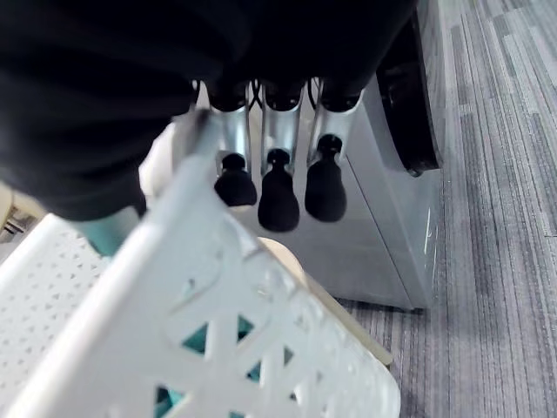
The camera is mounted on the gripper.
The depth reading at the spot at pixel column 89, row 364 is 6 cm.
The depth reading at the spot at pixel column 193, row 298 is 8 cm.
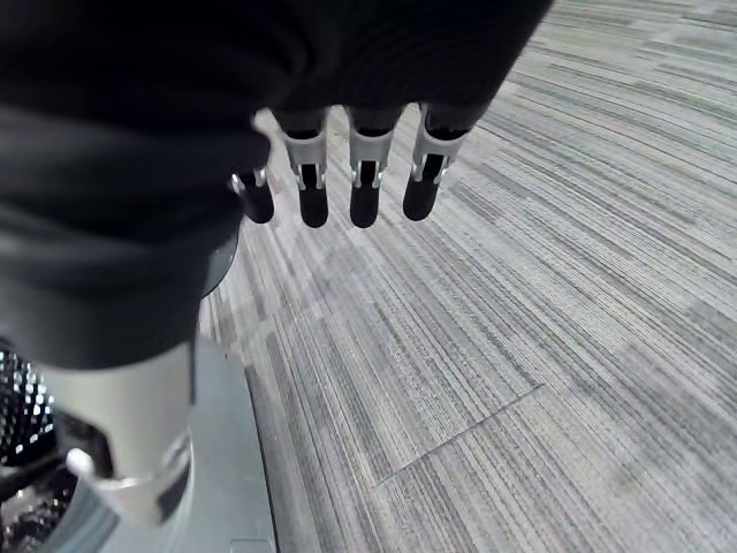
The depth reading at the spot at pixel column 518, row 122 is 79 cm.
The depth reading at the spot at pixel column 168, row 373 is 8 cm.
